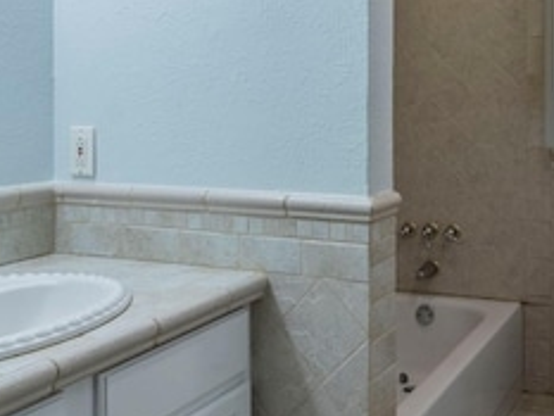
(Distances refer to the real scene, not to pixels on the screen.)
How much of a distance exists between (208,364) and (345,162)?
47 cm

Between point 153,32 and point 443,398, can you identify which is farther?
point 443,398

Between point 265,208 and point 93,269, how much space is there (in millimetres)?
403

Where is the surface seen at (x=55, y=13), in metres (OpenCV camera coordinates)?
(-0.51, -0.47, 1.88)

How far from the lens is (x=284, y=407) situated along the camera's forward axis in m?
1.67

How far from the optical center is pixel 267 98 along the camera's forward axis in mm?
1618

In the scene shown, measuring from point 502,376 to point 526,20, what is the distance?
141 centimetres

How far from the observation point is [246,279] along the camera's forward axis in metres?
1.61

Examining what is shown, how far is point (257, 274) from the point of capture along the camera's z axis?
1.64m

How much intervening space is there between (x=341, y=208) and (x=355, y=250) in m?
0.09

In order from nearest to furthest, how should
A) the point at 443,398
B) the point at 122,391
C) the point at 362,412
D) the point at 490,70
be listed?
1. the point at 122,391
2. the point at 362,412
3. the point at 443,398
4. the point at 490,70

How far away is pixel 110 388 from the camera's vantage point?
131 centimetres

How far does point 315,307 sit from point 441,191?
1724 mm

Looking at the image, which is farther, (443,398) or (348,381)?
(443,398)

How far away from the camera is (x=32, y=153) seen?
1.89 metres

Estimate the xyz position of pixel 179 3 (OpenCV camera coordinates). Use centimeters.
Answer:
(-21, -46, 171)

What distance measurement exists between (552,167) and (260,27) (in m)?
1.77

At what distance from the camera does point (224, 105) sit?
1674 millimetres

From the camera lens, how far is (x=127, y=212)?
6.00ft

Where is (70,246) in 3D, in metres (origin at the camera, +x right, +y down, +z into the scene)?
(-0.47, 0.08, 1.92)

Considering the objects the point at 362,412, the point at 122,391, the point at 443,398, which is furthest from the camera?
the point at 443,398

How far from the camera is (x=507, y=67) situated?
9.76ft

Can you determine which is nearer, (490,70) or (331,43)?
(331,43)
